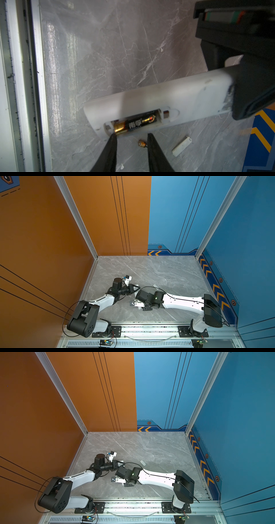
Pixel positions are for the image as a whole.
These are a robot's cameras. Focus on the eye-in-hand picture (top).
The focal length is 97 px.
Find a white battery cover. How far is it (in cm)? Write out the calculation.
Location: (182, 146)
Opposite edges: (173, 155), (190, 137)
Apparent size = sqrt((190 - 173)^2 + (155 - 137)^2) = 25 px
Actual size: about 6.2 cm
Depth = focal length * actual size / apparent size = 97 * 6.2 / 25 = 24.1 cm
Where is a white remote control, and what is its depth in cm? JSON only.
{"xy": [171, 95], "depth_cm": 7.9}
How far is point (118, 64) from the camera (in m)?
0.17
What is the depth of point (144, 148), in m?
0.22
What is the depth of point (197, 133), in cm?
28.6
